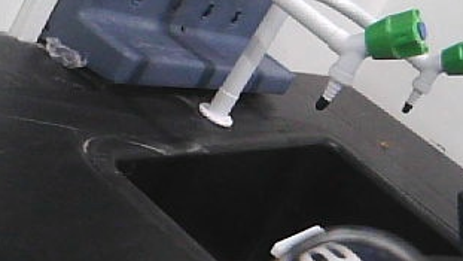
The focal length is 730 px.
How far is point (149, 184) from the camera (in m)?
0.643
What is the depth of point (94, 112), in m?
0.695
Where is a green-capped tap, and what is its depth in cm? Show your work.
Pixel: (398, 36)
Opposite edges: (367, 44), (425, 29)
Size in the image = sqrt((425 - 367)^2 + (44 - 29)^2) = 60 px
Real size ≈ 5.4 cm
Depth = focal length * real size / size in the image = 730 * 5.4 / 60 = 65.7 cm
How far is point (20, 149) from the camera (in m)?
0.562
